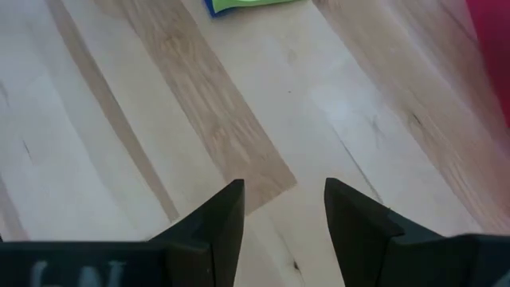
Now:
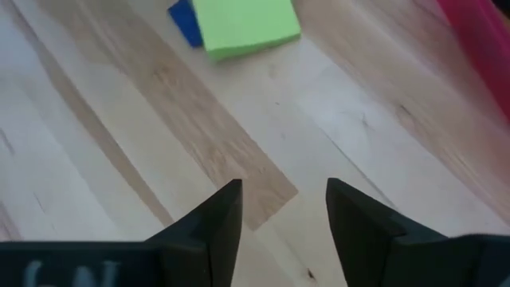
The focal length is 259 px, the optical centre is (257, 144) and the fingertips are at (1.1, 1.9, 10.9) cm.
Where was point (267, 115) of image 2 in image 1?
[278, 102]
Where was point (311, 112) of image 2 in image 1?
[322, 105]
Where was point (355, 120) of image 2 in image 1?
[366, 122]
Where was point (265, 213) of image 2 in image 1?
[261, 199]
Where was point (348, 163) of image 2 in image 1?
[352, 163]
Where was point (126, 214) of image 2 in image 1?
[123, 186]
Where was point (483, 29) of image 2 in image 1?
out of view
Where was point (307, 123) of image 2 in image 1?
[316, 117]
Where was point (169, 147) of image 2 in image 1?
[173, 118]
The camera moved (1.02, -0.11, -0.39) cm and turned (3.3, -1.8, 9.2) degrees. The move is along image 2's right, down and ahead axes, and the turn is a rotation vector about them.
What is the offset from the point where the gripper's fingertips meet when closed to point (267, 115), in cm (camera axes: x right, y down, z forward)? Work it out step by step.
Match in image 1: (278, 102)
Lens distortion: small
With the camera's turn undone = (278, 102) rotated by (-3.3, 1.8, -9.2) degrees = (280, 114)
Disparity in x = 280 − 267 = 13 px
Pixels from centre = 280 − 257 = 23 px
Depth = (focal length × move right − pixels from centre × move ahead) ÷ disparity = (259 × 1.02 − 23 × (-0.39)) ÷ 13 = (264.18 − (-8.97)) ÷ 13 = 273.15 ÷ 13 = 21.0 cm
Right of the camera = (x − centre x) × depth ÷ focal length = (267 − 257) × 21.0 ÷ 259 = 0.8 cm
Down from the camera = (y − centre y) × depth ÷ focal length = (115 − 144) × 21.0 ÷ 259 = -2.4 cm
Offset = (right, down, depth) − fingertips = (0.8, -2.4, 21.0) − (1.1, 1.9, 10.9) = (-0.3, -4.3, 10.1) cm
Between the fingers? no
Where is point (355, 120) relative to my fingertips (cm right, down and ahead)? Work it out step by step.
Match in image 1: (366, 122)
Lens distortion: small
With the camera's turn undone = (366, 122) rotated by (-3.3, 1.8, -9.2) degrees = (371, 119)
Disparity in x = 371 − 355 = 16 px
Pixels from centre = 371 − 257 = 114 px
Depth = (focal length × move right − pixels from centre × move ahead) ÷ disparity = (259 × 1.02 − 114 × (-0.39)) ÷ 16 = (264.18 − (-44.46)) ÷ 16 = 308.64 ÷ 16 = 19.3 cm
Right of the camera = (x − centre x) × depth ÷ focal length = (355 − 257) × 19.3 ÷ 259 = 7.3 cm
Down from the camera = (y − centre y) × depth ÷ focal length = (120 − 144) × 19.3 ÷ 259 = -1.8 cm
Offset = (right, down, depth) − fingertips = (7.3, -1.8, 19.3) − (1.1, 1.9, 10.9) = (6.2, -3.7, 8.4) cm
Between the fingers? no
